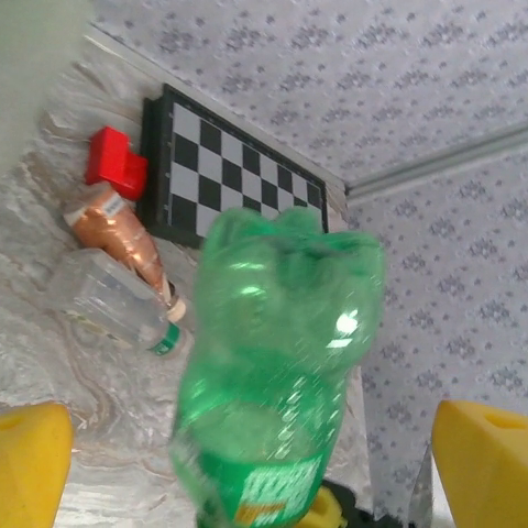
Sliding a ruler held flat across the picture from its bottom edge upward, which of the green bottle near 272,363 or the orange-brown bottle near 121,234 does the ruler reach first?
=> the green bottle
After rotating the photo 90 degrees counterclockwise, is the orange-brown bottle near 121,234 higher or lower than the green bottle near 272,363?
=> lower
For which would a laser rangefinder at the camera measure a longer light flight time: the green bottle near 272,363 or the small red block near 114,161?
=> the small red block
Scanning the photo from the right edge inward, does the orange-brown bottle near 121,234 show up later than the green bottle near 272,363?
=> yes
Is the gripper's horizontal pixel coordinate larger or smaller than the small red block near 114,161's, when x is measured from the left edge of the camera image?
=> larger
